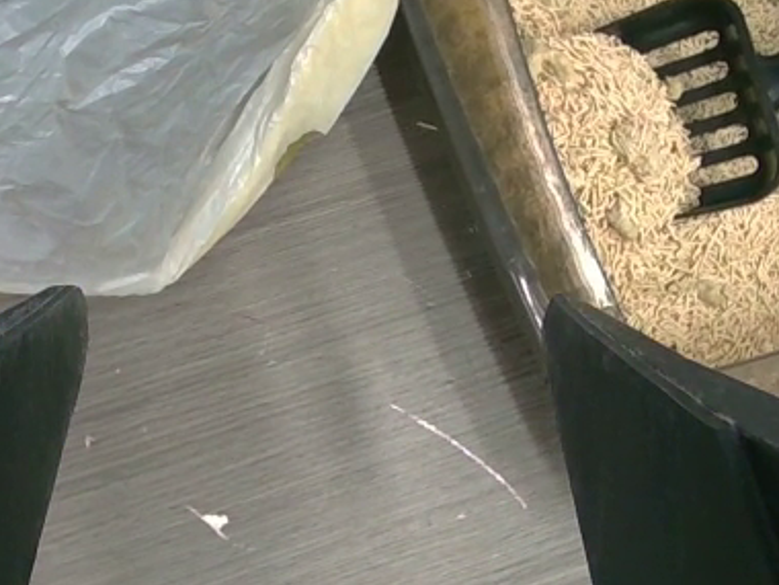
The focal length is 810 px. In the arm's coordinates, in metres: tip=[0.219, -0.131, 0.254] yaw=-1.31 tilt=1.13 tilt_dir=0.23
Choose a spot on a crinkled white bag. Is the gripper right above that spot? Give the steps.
Crinkled white bag: at (21, 52)
Spot straight below the gripper: (287, 377)
Error right in the image ≈ -0.057 m
Error up in the image ≈ 0.048 m
Image right, in the arm's axes = (cos(yaw), sin(yaw)) = (cos(-1.31), sin(-1.31)) = (0.258, -0.966)
Image up, in the arm's axes = (-sin(yaw), cos(yaw)) = (0.966, 0.258)
Move = error right * image right + error up * image up = -0.057 * (0.258, -0.966) + 0.048 * (0.966, 0.258) = (0.032, 0.067) m
New position = tip + move = (0.219, -0.131) + (0.032, 0.067) = (0.251, -0.064) m
Length of the move = sqrt(0.032^2 + 0.067^2) = 0.074 m
Lined up (within 0.02 m)? 0.074 >= 0.02, so no
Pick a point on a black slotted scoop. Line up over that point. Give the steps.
Black slotted scoop: at (730, 87)
Spot straight below the gripper: (287, 377)
Error right in the image ≈ 0.205 m
Error up in the image ≈ 0.132 m
Image right, in the arm's axes = (cos(yaw), sin(yaw)) = (cos(-1.31), sin(-1.31)) = (0.258, -0.966)
Image up, in the arm's axes = (-sin(yaw), cos(yaw)) = (0.966, 0.258)
Move = error right * image right + error up * image up = 0.205 * (0.258, -0.966) + 0.132 * (0.966, 0.258) = (0.180, -0.164) m
New position = tip + move = (0.219, -0.131) + (0.180, -0.164) = (0.399, -0.295) m
Length of the move = sqrt(0.180^2 + (-0.164)^2) = 0.244 m
Already lined up (within 0.02 m)? 0.244 >= 0.02, so no
